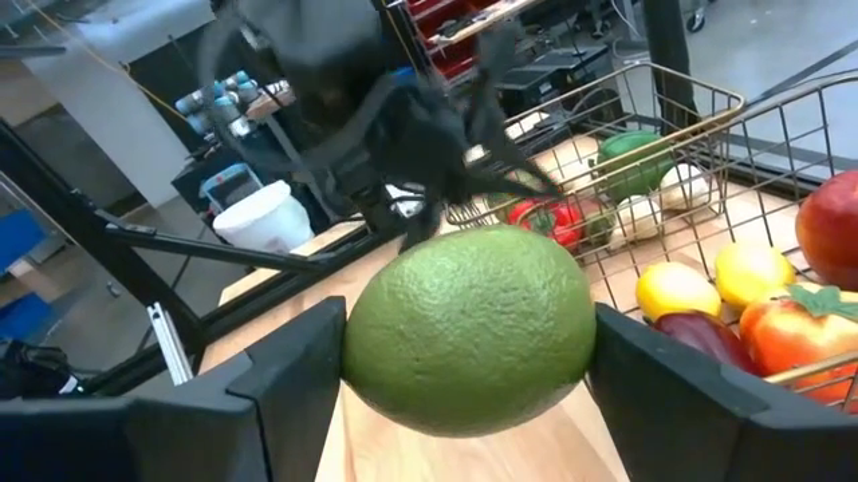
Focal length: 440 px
Prompt: to bring the green fruit located at <472, 326> to the lemon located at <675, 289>, closer to camera or farther from camera?
a. closer
b. farther
Response: b. farther

Prompt: In the robot's view, is the green fruit located at <472, 326> narrower than 2.3 cm?
a. No
b. Yes
Response: a. No

Prompt: As the image shows it, is the green fruit located at <472, 326> left or right of the lemon?
a. right
b. left
Response: b. left

